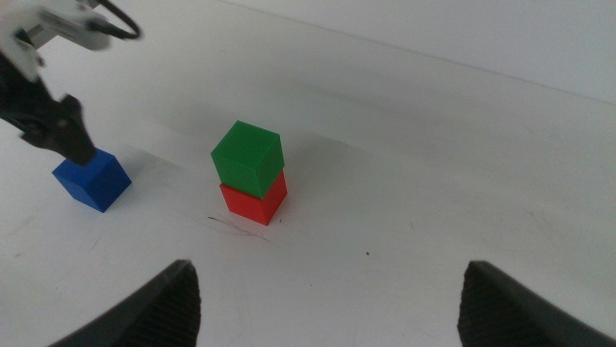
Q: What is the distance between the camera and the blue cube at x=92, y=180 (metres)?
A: 0.476
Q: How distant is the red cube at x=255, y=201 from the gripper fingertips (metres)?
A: 0.337
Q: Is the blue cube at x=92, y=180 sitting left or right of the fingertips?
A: left
